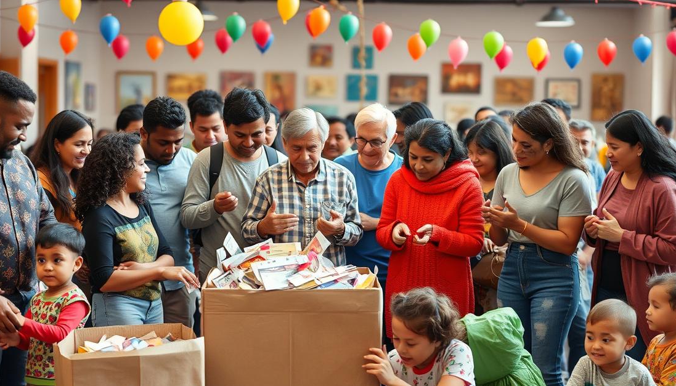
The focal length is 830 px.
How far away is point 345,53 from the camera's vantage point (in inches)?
520

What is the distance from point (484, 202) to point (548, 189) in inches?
10.6

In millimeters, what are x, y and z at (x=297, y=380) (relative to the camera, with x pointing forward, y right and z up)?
(2327, -113, -530)

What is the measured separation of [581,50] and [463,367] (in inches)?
265

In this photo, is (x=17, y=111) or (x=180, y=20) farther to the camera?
(x=180, y=20)

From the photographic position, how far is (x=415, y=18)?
1315cm

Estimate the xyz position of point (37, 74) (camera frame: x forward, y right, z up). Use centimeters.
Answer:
(1063, -390, 153)

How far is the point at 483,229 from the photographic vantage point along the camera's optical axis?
10.8 ft

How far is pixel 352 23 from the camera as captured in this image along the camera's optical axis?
8.11 meters

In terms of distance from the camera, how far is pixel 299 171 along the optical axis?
10.6 feet

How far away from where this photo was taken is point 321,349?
2.31 metres

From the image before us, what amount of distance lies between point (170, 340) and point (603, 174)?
3453 millimetres

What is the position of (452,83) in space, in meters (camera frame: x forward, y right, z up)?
(13.17, 1.81, 1.73)

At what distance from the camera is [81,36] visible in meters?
12.8

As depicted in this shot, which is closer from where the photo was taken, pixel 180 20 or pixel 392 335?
pixel 392 335

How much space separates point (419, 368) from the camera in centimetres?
261

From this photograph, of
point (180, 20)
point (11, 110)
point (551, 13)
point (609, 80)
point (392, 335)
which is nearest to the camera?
point (11, 110)

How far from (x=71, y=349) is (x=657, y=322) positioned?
77.8 inches

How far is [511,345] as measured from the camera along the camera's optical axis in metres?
2.82

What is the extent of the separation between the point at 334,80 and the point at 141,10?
10.8 feet

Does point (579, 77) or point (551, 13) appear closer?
point (551, 13)

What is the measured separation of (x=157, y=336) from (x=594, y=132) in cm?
407

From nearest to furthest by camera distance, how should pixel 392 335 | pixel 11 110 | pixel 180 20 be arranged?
1. pixel 11 110
2. pixel 392 335
3. pixel 180 20
